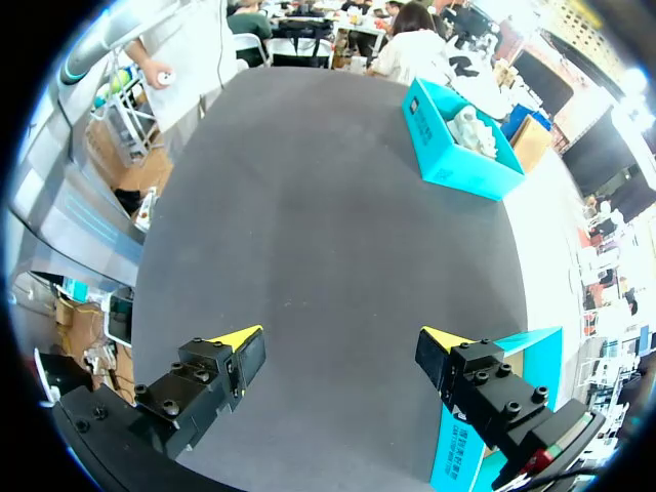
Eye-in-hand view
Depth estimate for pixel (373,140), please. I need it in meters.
0.519 meters
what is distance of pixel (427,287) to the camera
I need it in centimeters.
40.4 centimeters
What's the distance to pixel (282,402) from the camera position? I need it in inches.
11.4 inches
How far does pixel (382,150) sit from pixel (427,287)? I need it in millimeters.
359 millimeters
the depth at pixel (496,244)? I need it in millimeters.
484 millimeters
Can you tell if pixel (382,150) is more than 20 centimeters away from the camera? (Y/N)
Y
